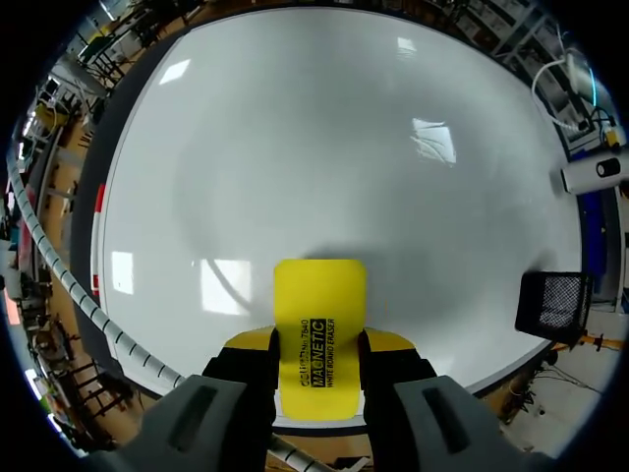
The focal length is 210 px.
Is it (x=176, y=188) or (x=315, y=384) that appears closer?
(x=315, y=384)

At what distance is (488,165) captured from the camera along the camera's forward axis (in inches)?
6.41

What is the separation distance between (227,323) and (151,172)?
0.546ft

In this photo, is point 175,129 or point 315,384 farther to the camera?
point 175,129

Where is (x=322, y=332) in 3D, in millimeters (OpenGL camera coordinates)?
(2, -45, -93)

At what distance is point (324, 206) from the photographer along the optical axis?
0.153 m

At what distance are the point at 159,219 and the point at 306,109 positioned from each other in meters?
0.167

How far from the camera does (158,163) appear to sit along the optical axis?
15.2cm

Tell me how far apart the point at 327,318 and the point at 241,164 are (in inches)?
5.30

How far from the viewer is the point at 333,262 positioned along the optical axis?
10.0 cm

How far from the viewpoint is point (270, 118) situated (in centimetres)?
15.8

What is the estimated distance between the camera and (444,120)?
0.540 ft

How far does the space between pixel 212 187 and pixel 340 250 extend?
0.116 meters

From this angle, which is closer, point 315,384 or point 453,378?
point 315,384

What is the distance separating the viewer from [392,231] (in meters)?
0.153

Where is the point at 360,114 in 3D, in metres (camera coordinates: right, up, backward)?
(0.037, 0.115, -0.161)

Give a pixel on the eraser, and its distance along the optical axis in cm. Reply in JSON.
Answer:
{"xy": [319, 335], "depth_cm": 9.3}

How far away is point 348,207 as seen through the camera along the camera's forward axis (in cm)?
15.4
